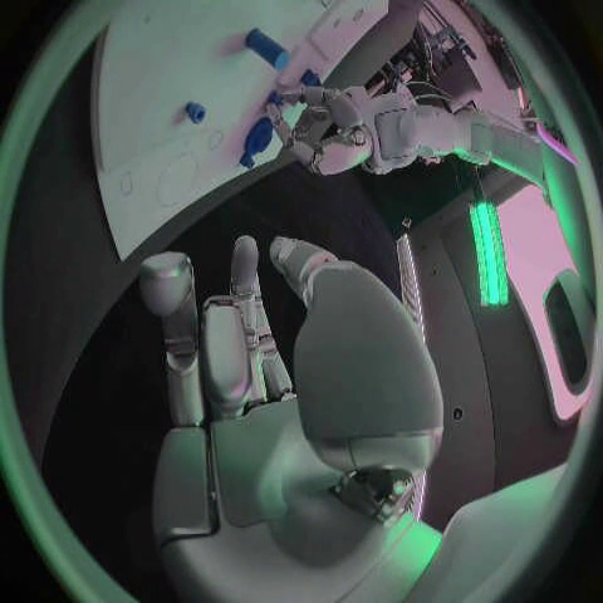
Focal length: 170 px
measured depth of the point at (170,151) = 11.6 centimetres
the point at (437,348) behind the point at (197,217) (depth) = 104.0 centimetres
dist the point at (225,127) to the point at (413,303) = 222.8 centimetres
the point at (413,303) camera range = 178.0 centimetres
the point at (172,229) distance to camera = 23.7 centimetres
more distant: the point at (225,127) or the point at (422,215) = the point at (422,215)
